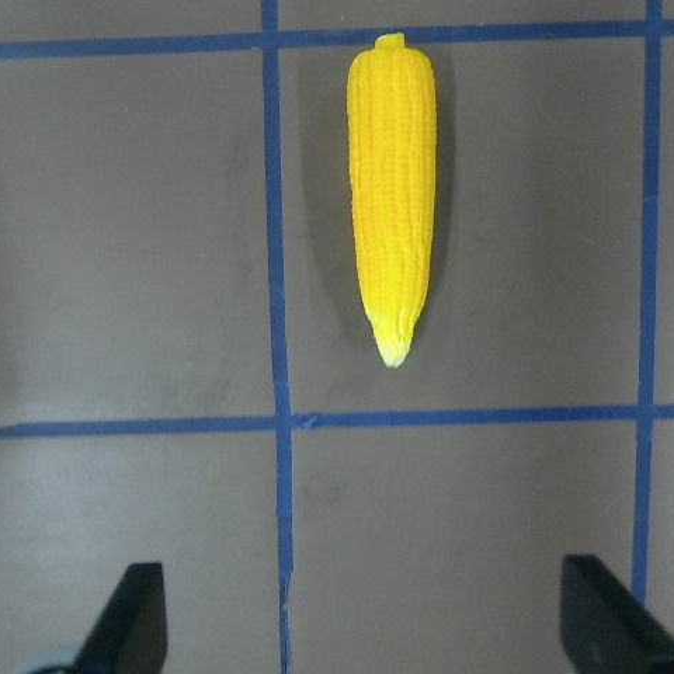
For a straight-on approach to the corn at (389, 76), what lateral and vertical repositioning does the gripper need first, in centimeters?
right by 3.0 centimetres and up by 18.1 centimetres
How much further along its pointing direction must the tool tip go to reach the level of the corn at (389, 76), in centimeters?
22.0 centimetres
